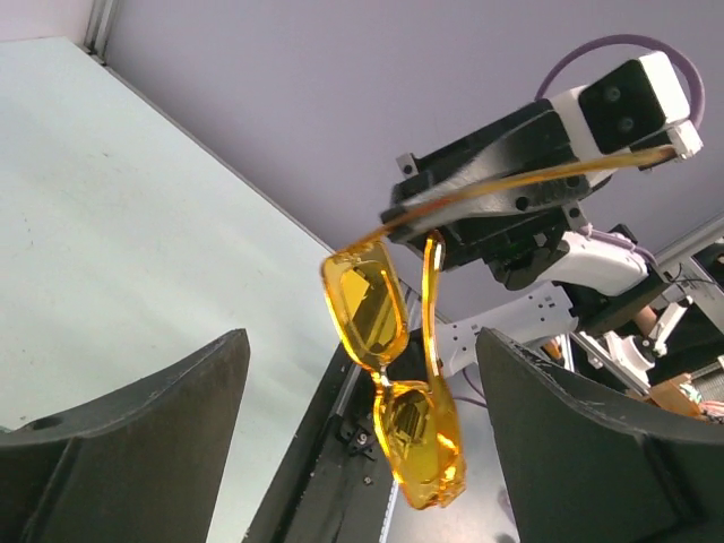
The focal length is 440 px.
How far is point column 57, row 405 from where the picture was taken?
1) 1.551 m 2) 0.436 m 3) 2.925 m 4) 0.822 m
2)
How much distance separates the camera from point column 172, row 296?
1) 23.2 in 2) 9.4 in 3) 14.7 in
1)
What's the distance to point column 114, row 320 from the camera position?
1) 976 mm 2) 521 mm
2)
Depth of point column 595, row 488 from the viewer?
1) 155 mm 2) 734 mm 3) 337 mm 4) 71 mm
4)
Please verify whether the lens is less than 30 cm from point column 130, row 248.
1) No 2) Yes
1)
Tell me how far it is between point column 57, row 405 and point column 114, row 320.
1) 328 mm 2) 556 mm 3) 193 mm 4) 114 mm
4)
